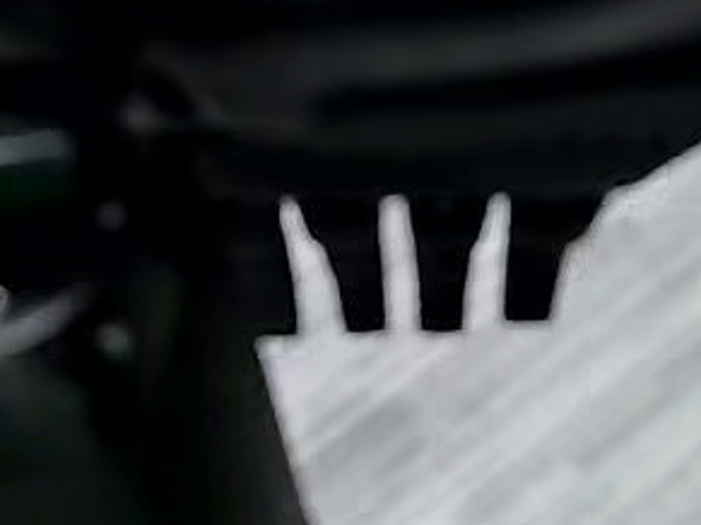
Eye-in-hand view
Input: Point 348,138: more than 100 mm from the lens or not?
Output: nope
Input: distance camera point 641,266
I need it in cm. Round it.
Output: Roughly 61 cm from the viewpoint.
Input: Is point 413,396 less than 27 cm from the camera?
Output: nope
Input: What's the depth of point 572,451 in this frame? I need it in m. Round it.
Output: Roughly 0.57 m from the viewpoint.
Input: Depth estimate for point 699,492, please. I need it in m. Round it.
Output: Maybe 0.54 m.
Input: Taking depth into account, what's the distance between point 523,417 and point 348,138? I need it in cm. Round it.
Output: Approximately 56 cm.
